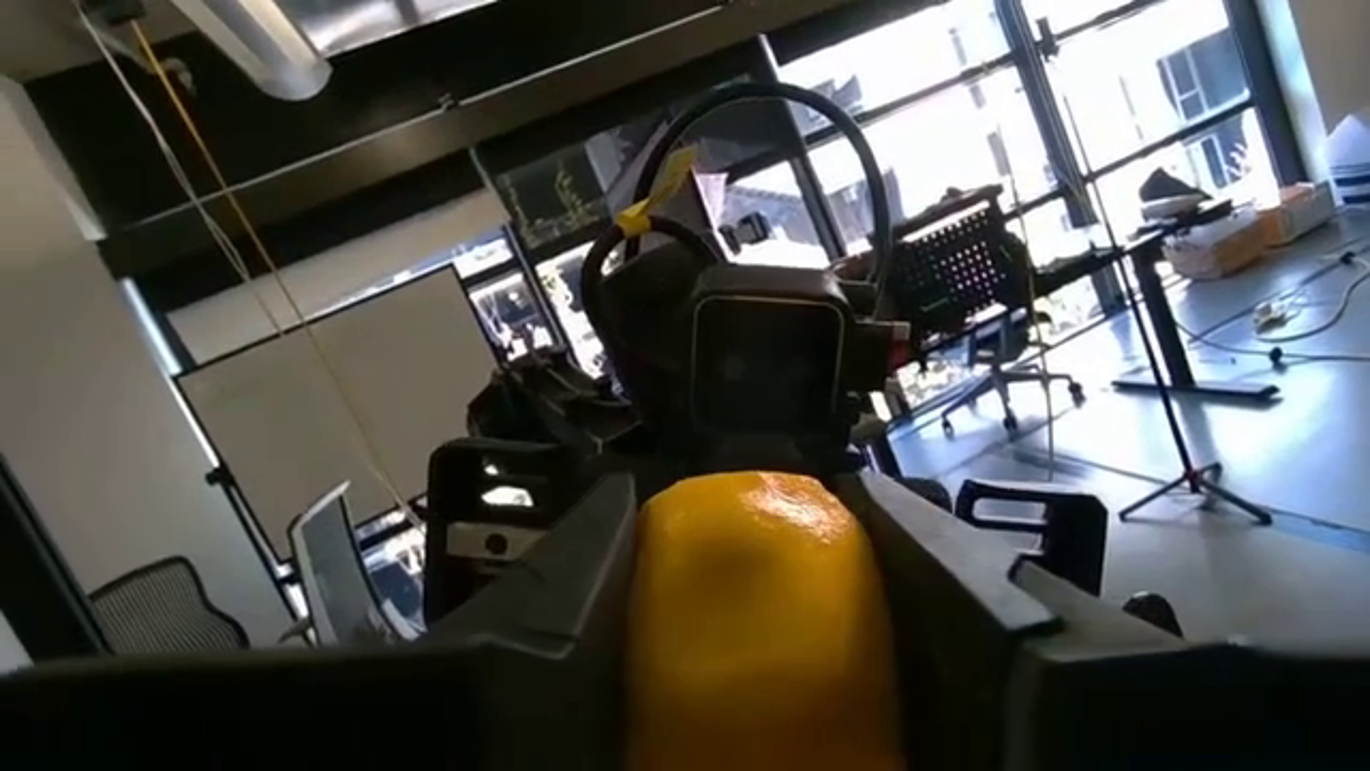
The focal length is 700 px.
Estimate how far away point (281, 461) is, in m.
2.96
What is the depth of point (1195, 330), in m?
3.57
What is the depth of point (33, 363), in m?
2.98
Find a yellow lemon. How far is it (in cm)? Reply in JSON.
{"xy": [763, 692], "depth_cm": 7.6}
